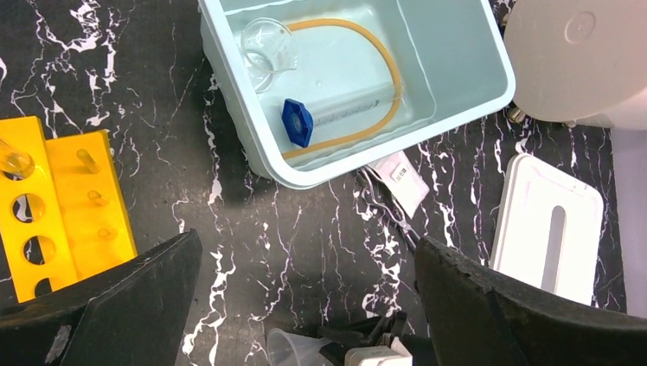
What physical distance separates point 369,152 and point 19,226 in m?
0.273

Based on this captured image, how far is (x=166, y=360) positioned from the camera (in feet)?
0.372

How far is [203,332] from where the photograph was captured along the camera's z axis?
0.385 meters

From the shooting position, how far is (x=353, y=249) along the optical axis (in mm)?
467

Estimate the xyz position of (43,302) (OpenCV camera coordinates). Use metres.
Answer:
(-0.062, 0.026, 0.079)

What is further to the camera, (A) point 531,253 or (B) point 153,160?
(A) point 531,253

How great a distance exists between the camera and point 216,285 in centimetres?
39.6

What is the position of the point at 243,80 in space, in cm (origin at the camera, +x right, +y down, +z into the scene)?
(-6.1, -7.7, 28.4)

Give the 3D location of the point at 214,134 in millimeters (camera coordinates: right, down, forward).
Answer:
(-122, -54, 413)

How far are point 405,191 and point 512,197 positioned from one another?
19.4 centimetres

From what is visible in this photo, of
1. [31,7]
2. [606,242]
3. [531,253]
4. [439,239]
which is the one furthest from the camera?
[606,242]

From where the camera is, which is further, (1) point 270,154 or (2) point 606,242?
(2) point 606,242

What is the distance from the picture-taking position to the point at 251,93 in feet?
0.935

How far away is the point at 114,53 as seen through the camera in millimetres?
380

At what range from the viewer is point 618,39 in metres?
0.441

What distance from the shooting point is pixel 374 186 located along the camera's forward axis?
488 mm

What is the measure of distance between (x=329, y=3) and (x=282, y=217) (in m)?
0.267

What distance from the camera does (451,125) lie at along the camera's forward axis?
362 millimetres

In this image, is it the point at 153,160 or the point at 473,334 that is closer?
the point at 473,334

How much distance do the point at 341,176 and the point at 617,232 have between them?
56.3 cm

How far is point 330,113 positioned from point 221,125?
0.439ft

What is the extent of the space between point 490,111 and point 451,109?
0.263ft

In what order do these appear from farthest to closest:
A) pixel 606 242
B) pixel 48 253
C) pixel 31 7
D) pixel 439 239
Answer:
1. pixel 606 242
2. pixel 439 239
3. pixel 31 7
4. pixel 48 253
